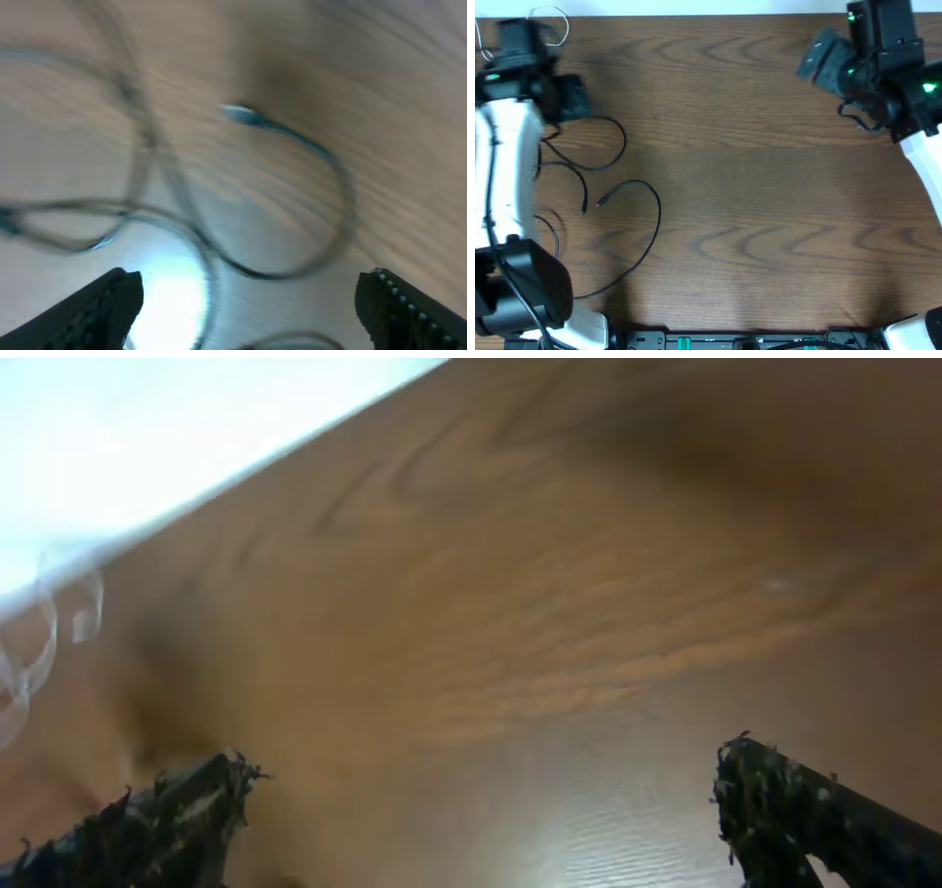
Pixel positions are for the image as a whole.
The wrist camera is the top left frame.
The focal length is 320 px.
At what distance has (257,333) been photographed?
27.7cm

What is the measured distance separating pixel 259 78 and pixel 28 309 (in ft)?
0.941

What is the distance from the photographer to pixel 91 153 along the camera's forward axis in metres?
0.282

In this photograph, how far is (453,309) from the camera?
27.1 centimetres

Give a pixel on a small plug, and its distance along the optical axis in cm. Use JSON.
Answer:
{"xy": [240, 113], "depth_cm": 27.8}

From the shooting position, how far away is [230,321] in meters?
0.278

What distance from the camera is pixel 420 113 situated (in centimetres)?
27.2

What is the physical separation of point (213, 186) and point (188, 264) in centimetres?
7.3

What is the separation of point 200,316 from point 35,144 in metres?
0.208

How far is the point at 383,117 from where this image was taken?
0.897ft

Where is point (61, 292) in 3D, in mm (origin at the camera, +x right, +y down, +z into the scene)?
(-150, 104, 283)

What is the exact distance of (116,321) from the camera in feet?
0.293

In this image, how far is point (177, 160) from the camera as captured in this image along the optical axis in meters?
0.280

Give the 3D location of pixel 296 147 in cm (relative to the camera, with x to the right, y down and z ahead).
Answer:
(5.6, -2.4, 27.6)

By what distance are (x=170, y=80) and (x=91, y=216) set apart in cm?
13.8
